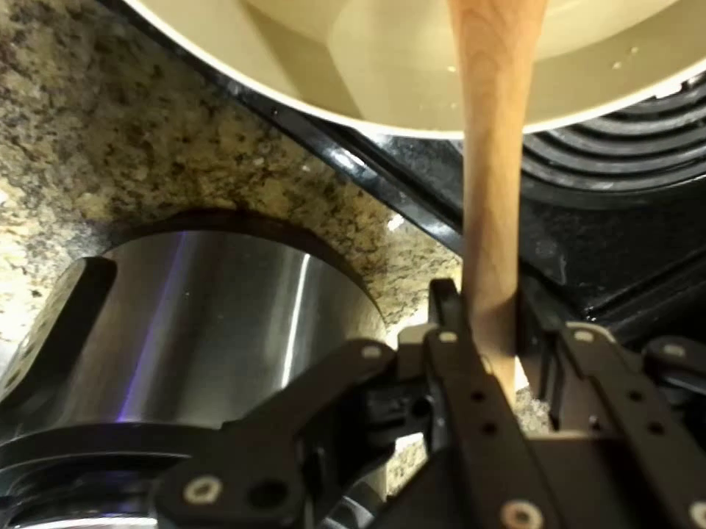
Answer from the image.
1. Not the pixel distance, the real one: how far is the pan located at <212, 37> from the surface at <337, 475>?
About 15.3 cm
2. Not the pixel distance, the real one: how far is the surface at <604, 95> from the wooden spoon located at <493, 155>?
About 8.1 cm
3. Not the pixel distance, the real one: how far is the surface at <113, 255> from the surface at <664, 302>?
About 36.0 cm
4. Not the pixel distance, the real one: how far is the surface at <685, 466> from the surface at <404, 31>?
About 19.4 cm
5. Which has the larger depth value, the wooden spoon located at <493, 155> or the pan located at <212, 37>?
The pan
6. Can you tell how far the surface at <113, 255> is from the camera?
About 35.8 cm
